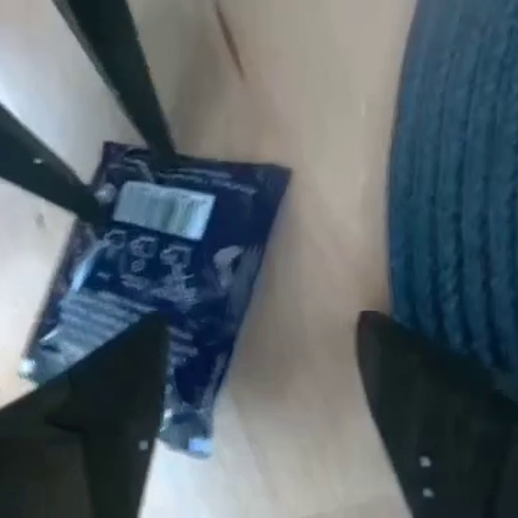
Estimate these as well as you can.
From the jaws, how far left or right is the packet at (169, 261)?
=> left: 0.03 meters
